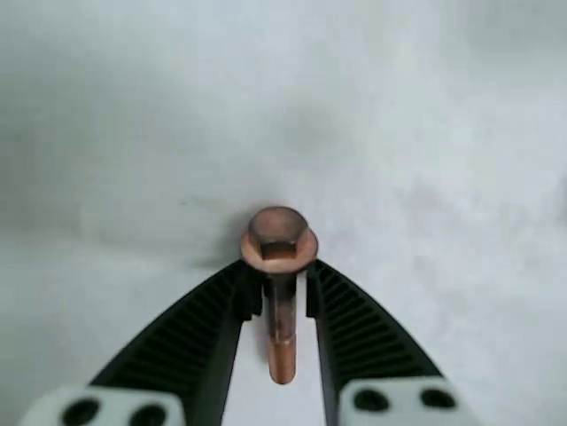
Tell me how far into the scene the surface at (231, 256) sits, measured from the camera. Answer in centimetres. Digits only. 12.1
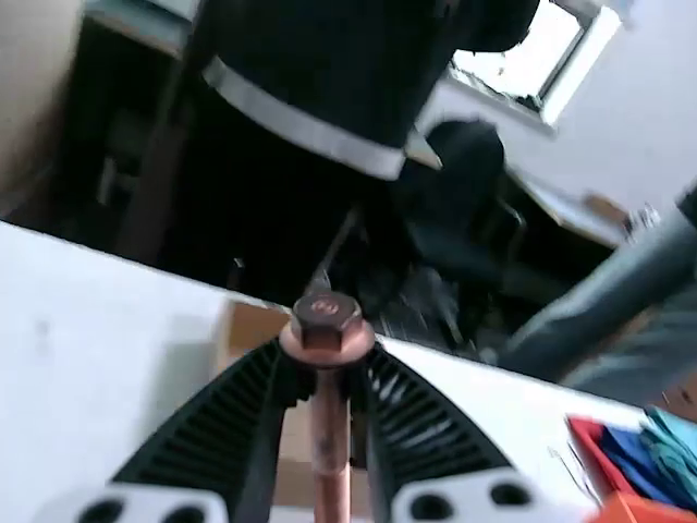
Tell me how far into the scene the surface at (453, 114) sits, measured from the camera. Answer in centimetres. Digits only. 221.7
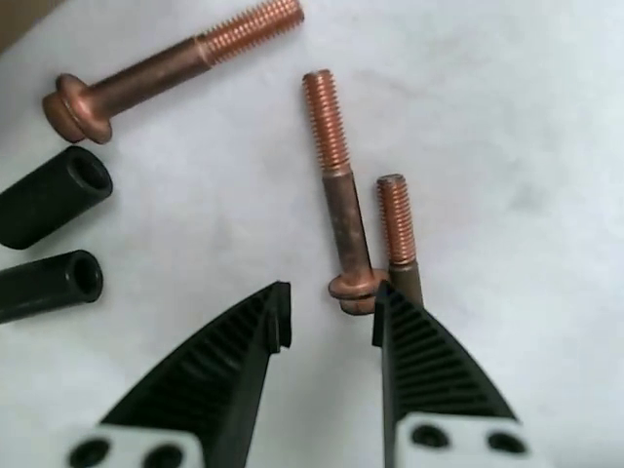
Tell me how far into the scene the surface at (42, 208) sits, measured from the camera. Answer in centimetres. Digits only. 13.4
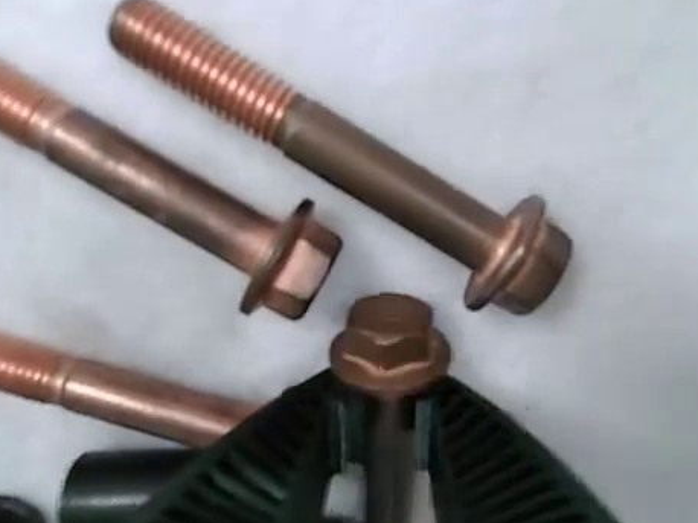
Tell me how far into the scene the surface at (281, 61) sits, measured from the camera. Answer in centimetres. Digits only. 11.3
